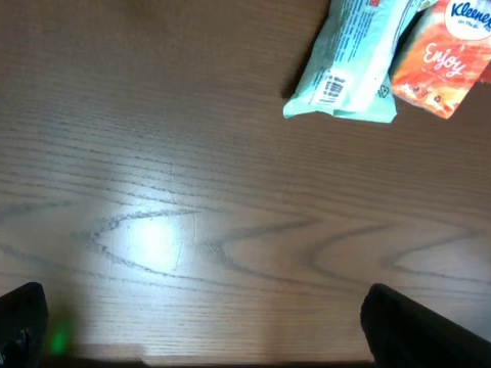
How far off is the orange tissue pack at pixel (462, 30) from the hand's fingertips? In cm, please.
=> 25.6 cm
